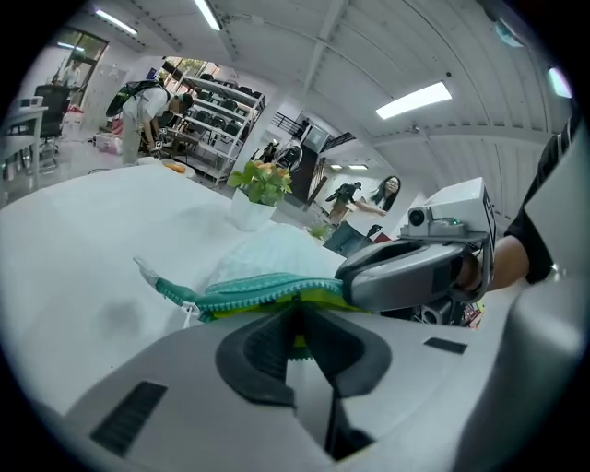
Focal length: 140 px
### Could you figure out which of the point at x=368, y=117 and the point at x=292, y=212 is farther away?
Between the point at x=368, y=117 and the point at x=292, y=212, the greater distance from the camera belongs to the point at x=292, y=212.

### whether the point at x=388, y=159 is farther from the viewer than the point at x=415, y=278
yes

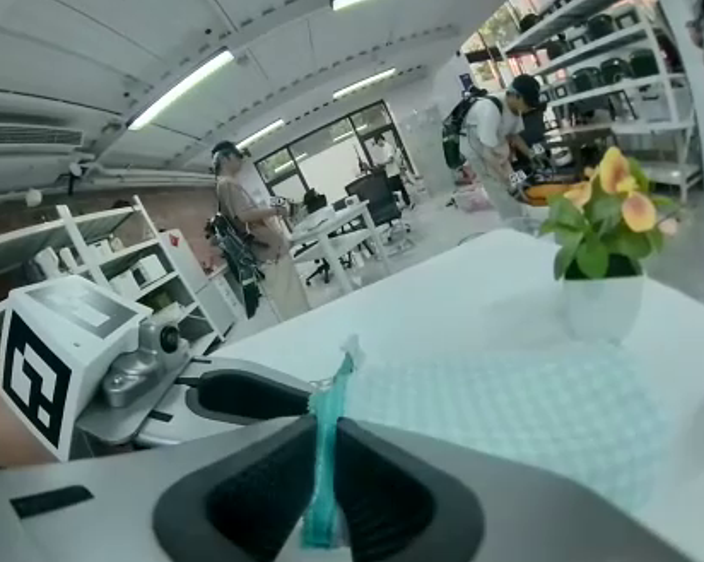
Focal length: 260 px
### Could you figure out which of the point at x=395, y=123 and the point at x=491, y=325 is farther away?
Between the point at x=395, y=123 and the point at x=491, y=325, the greater distance from the camera belongs to the point at x=395, y=123.

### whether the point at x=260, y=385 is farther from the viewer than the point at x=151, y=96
no

